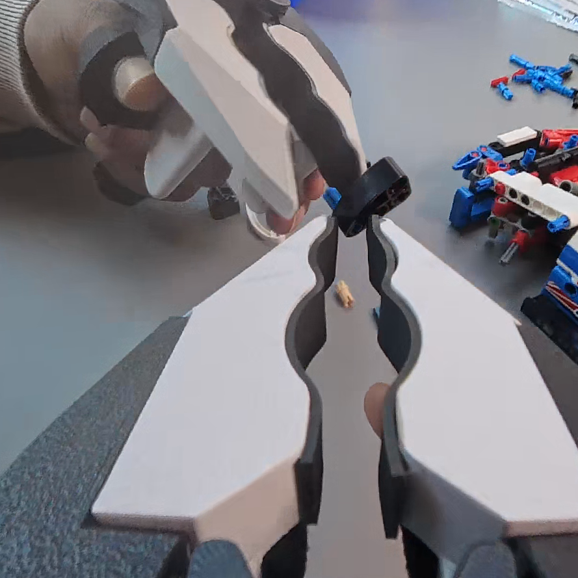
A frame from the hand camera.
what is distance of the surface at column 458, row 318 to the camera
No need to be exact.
Estimated at 9cm.

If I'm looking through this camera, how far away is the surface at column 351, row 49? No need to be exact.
41cm.

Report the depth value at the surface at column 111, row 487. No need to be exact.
Looks like 7cm.

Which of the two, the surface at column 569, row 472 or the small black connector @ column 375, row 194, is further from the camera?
The small black connector @ column 375, row 194 is further away.

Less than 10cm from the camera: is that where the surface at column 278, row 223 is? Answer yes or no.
No

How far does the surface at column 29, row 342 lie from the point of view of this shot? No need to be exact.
It's roughly 24cm from the lens.

